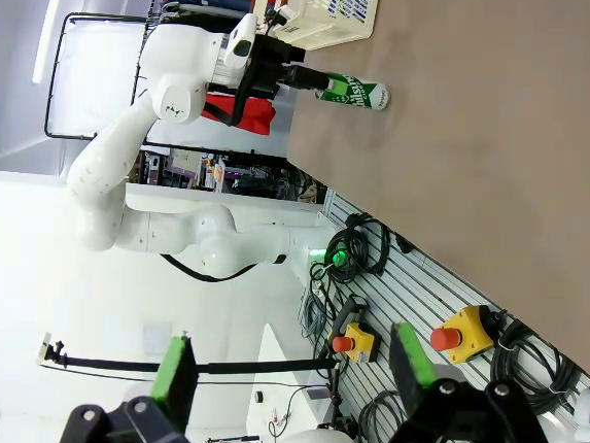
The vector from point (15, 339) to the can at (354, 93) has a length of 91 in.
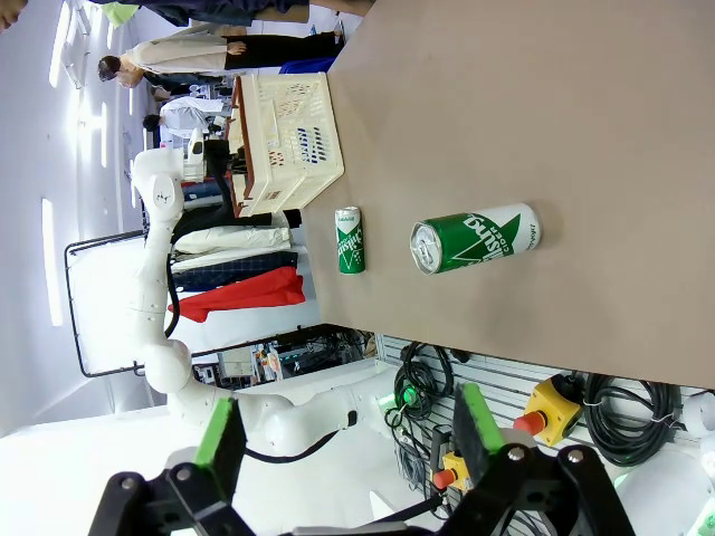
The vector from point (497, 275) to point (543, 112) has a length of 8 in.
